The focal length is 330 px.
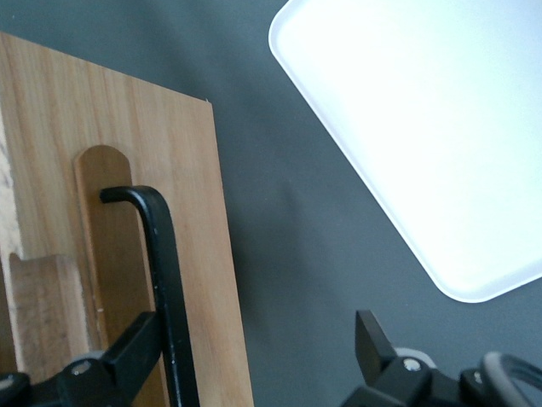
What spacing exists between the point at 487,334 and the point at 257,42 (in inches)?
16.38

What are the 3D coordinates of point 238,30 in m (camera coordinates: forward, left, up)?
(0.413, 0.041, 0.219)

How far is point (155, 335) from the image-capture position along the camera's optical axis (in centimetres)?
13.4

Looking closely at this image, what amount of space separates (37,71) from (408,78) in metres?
0.317

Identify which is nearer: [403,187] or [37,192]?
[37,192]

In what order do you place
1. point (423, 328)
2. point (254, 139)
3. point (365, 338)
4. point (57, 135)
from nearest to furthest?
point (365, 338) < point (57, 135) < point (423, 328) < point (254, 139)

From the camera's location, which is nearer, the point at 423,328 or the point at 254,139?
the point at 423,328

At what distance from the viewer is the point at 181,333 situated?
14.4cm

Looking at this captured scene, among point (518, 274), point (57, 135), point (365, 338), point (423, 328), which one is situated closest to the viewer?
point (365, 338)

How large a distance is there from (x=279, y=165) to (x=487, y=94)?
22.9 centimetres

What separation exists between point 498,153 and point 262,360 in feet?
1.254

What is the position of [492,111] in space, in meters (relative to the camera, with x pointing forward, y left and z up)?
(0.306, -0.210, 0.088)

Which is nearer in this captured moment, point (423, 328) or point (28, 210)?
point (28, 210)

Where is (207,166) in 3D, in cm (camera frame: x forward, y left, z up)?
(26.2, 5.0, 2.9)

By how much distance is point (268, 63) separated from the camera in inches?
15.73

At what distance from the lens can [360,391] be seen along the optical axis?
7.7 cm

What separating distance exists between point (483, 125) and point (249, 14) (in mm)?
295

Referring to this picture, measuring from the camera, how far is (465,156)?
0.320m

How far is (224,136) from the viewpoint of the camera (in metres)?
0.441

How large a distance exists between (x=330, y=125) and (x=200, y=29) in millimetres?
224

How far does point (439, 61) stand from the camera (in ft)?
1.053

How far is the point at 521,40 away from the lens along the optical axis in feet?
0.955

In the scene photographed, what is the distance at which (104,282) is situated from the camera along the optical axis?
0.149 meters
